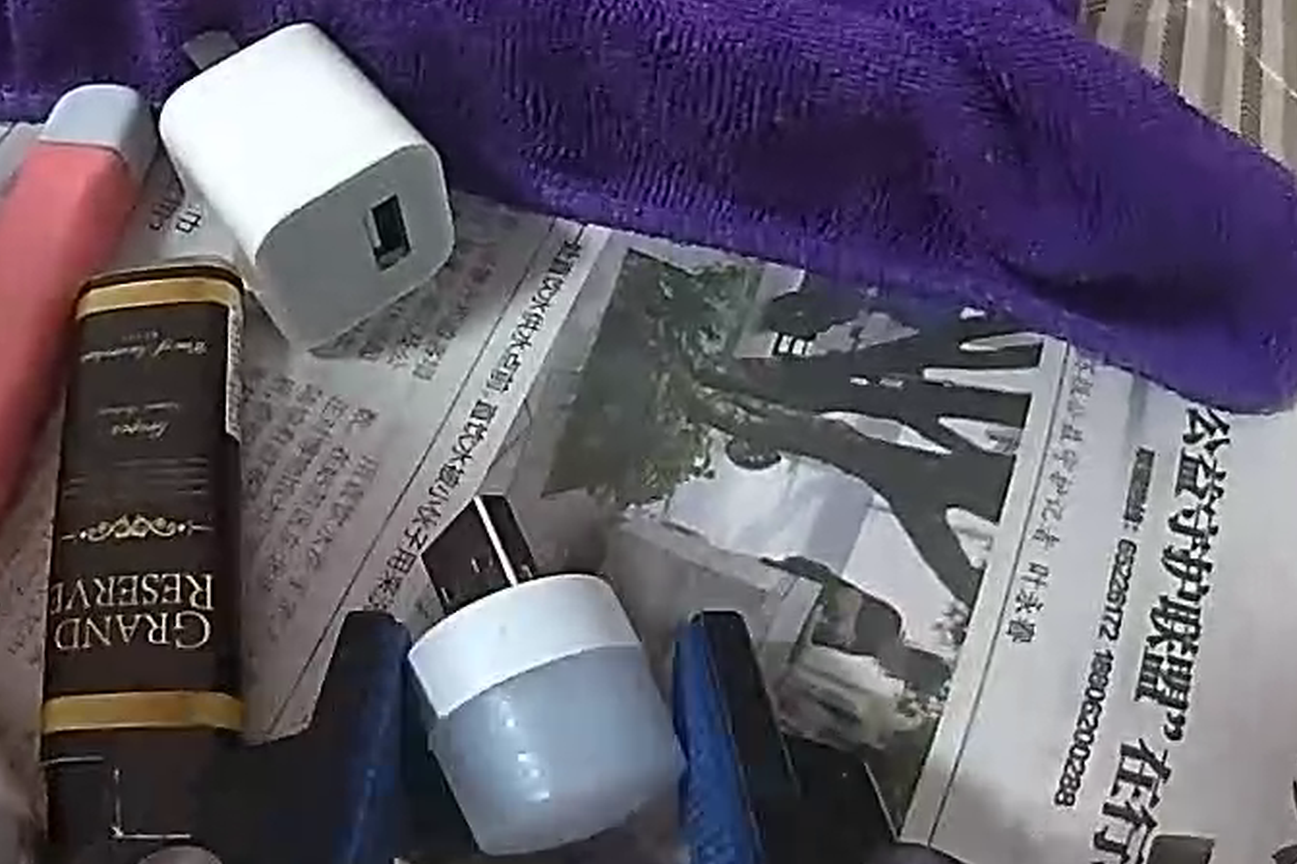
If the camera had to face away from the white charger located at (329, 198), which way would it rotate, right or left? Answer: right
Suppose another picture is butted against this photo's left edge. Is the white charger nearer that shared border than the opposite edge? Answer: yes
